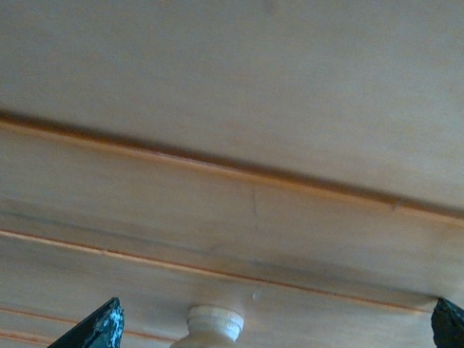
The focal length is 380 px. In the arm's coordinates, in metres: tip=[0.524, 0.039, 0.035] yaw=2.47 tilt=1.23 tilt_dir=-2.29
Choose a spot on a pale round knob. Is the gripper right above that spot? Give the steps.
Pale round knob: pixel (208, 344)
Where the gripper would land: (270, 305)
Gap right in the picture ≈ -0.015 m
Gap up in the picture ≈ -0.005 m
Picture right, in the arm's axes = (cos(yaw), sin(yaw)) = (cos(2.47), sin(2.47)) = (-0.783, 0.622)
Picture up, in the arm's axes = (-sin(yaw), cos(yaw)) = (-0.622, -0.783)
Move = gap right * picture right + gap up * picture up = -0.015 * (-0.783, 0.622) + (-0.005) * (-0.622, -0.783) = (0.015, -0.005) m
Target = tip + move = (0.524, 0.039) + (0.015, -0.005) = (0.539, 0.034) m
Length of the move = sqrt(0.015^2 + (-0.005)^2) = 0.016 m
Lined up (within 0.02 m)? 0.016 < 0.02, so yes
